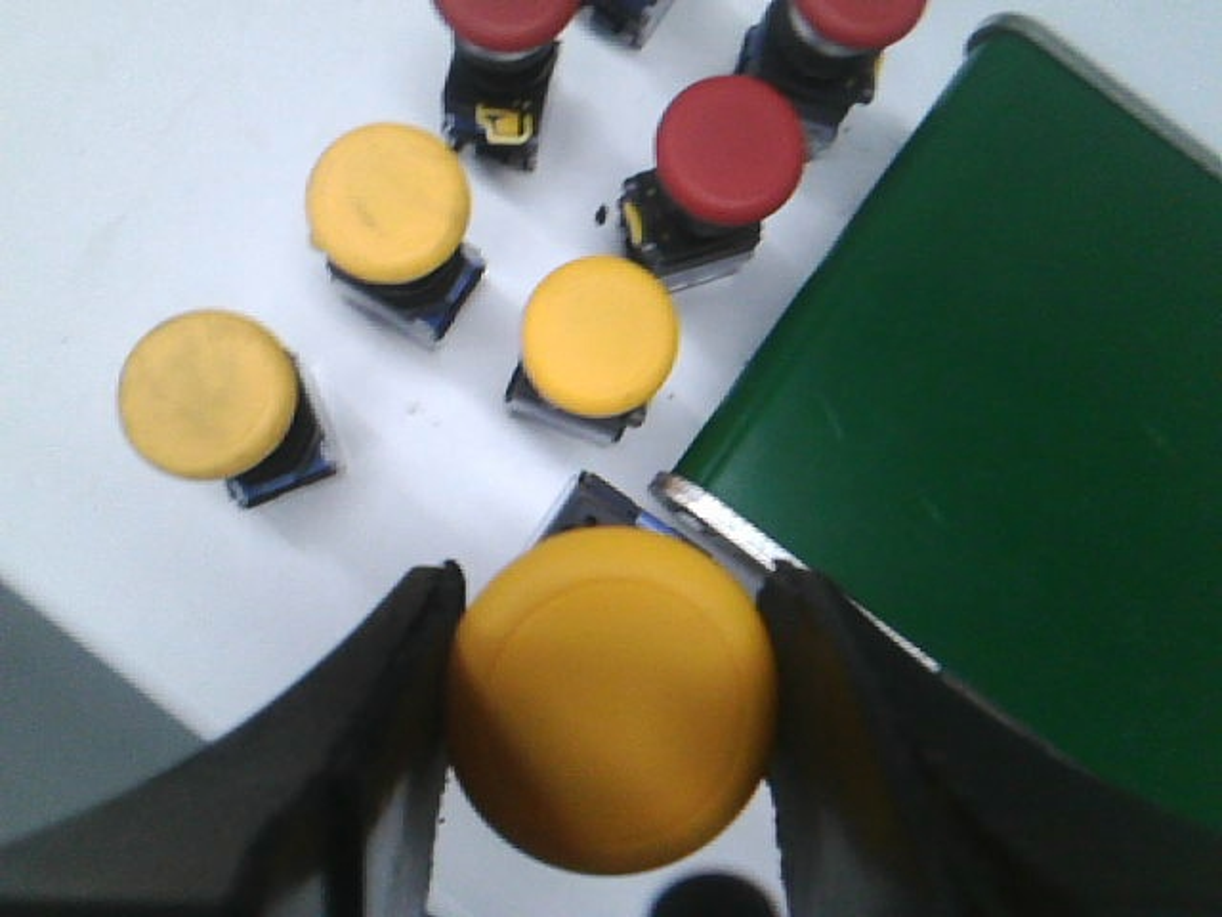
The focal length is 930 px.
How wide is the yellow cap at (613,669), for grasping purposes, in cm? Answer: 3.8 cm
Is the breadth of the red button at (732,144) smaller than 7.6 cm? Answer: yep
Need the closer of the red button at (732,144) and the yellow cap at (613,669) to the camera. Answer: the yellow cap
What's the straight distance from the yellow cap at (613,669) over to the red button at (732,144), in cm? Answer: 16.1 cm
